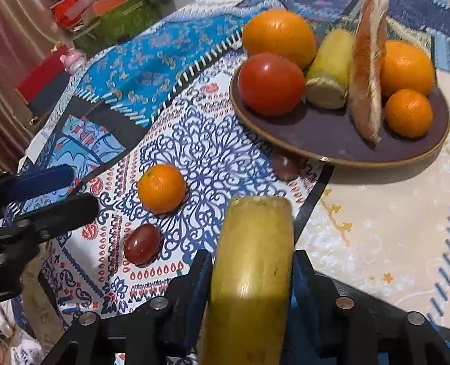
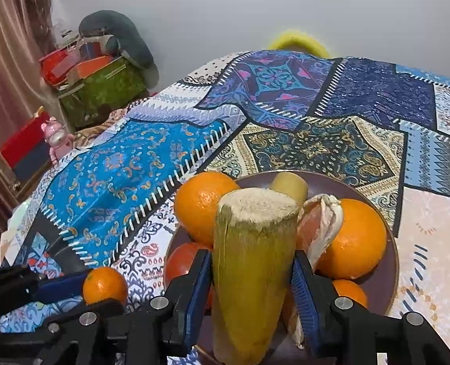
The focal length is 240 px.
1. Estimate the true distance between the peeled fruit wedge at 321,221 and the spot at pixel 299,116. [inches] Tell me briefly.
approx 11.5 inches
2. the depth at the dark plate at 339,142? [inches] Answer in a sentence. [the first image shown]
I'd say 6.0 inches.
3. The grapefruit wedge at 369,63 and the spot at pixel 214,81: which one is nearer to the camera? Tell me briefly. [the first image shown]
The grapefruit wedge at 369,63, by the look of it.
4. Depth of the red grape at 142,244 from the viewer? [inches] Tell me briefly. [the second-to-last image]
About 5.6 inches.
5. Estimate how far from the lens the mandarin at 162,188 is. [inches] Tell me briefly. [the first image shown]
6.0 inches from the camera.
